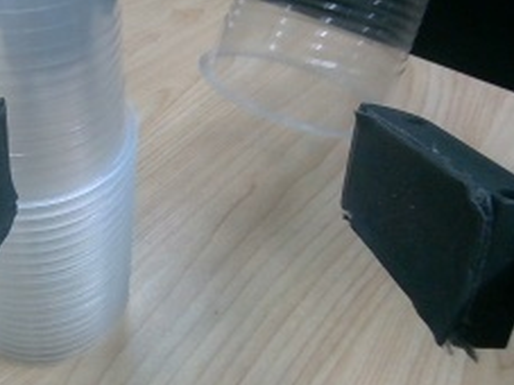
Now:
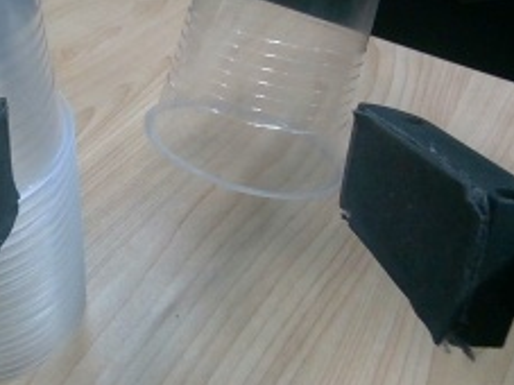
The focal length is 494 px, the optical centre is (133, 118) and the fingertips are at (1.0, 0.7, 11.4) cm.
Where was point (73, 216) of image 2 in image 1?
[128, 214]
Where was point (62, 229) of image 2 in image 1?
[115, 226]
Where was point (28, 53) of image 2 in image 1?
[106, 55]
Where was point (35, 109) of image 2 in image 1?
[106, 109]
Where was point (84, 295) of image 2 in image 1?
[128, 288]
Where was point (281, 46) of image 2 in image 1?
[323, 52]
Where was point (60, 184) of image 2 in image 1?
[118, 183]
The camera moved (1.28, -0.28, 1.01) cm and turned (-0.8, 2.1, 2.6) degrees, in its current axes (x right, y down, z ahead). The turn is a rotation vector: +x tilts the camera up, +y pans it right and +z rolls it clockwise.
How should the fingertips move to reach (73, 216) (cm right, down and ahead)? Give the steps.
In image 1: (128, 214)
Lens distortion: small
Corrected for the turn = (128, 214) rotated by (0.8, -2.1, -2.6) degrees = (114, 207)
Parallax in x = 114 - 73 = 41 px
Pixels from centre = 114 - 133 = -19 px
Depth = (focal length * move right - pixels from centre * move ahead) / parallax = (494 * 1.28 - (-19) * 1.01) / 41 = (632.32 - (-19.19)) / 41 = 651.51 / 41 = 15.9 cm
Right of the camera = (x - centre x) * depth / focal length = (73 - 133) * 15.9 / 494 = -1.9 cm
Down from the camera = (y - centre y) * depth / focal length = (216 - 118) * 15.9 / 494 = 3.2 cm
From the fingertips = (right, down, depth) - fingertips = (-1.9, 3.2, 15.9) - (1.0, 0.7, 11.4) = (-2.9, 2.5, 4.5) cm
Between the fingers? no
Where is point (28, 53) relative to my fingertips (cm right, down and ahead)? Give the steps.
In image 1: (106, 55)
Lens distortion: small
Corrected for the turn = (106, 55) rotated by (0.8, -2.1, -2.6) degrees = (85, 50)
Parallax in x = 85 - 28 = 57 px
Pixels from centre = 85 - 133 = -48 px
Depth = (focal length * move right - pixels from centre * move ahead) / parallax = (494 * 1.28 - (-48) * 1.01) / 57 = (632.32 - (-48.48)) / 57 = 680.8 / 57 = 11.9 cm
Right of the camera = (x - centre x) * depth / focal length = (28 - 133) * 11.9 / 494 = -2.5 cm
Down from the camera = (y - centre y) * depth / focal length = (53 - 118) * 11.9 / 494 = -1.6 cm
From the fingertips = (right, down, depth) - fingertips = (-2.5, -1.6, 11.9) - (1.0, 0.7, 11.4) = (-3.5, -2.3, 0.5) cm
Between the fingers? no
